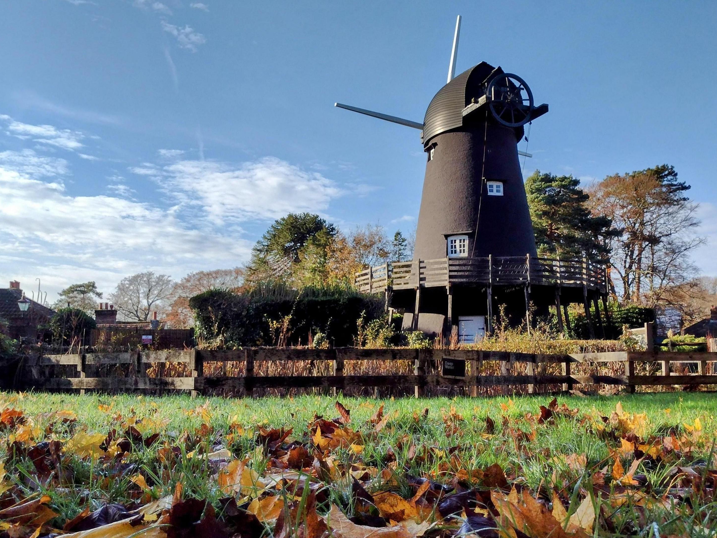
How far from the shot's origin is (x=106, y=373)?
452 inches

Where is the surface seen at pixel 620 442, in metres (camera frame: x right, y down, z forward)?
(1.26, 0.83, 2.83)

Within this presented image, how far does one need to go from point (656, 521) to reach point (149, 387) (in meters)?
8.93

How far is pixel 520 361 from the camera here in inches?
425

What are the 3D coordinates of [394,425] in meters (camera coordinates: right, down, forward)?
(0.21, 0.92, 3.46)

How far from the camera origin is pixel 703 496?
1.82 metres

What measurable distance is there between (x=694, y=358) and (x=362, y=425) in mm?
10560

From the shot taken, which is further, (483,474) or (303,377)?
(303,377)

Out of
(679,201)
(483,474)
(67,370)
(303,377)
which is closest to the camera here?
(483,474)

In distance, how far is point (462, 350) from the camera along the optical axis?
951 centimetres

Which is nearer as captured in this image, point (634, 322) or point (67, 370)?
point (67, 370)

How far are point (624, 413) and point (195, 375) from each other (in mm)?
6576

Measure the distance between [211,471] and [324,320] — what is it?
1929 cm

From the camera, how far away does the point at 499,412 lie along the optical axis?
14.9ft

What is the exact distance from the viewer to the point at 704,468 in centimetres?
221

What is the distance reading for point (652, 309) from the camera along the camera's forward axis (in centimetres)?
3339

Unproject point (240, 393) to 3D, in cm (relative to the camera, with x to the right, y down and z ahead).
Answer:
(-177, 188, 889)

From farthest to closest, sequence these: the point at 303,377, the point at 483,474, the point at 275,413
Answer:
the point at 303,377, the point at 275,413, the point at 483,474

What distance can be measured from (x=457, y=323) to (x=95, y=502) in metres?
25.4

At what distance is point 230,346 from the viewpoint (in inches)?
782

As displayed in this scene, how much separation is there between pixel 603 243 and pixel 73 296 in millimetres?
49063

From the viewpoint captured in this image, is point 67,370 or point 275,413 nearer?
point 275,413

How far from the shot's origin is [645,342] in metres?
20.8
